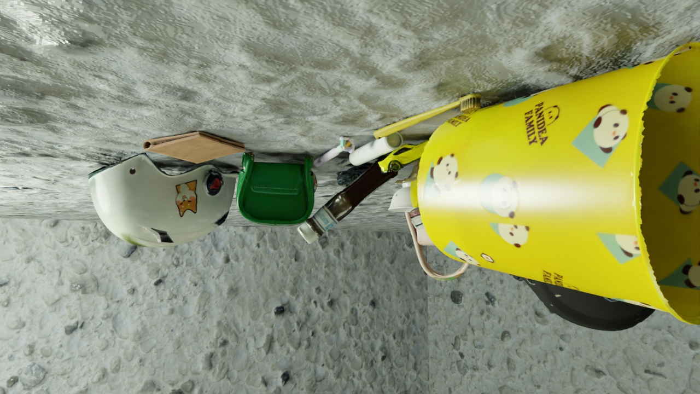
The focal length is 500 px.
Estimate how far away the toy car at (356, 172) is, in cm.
95.7
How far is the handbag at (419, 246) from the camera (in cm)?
131.3
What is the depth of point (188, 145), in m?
0.749
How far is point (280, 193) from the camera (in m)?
0.813
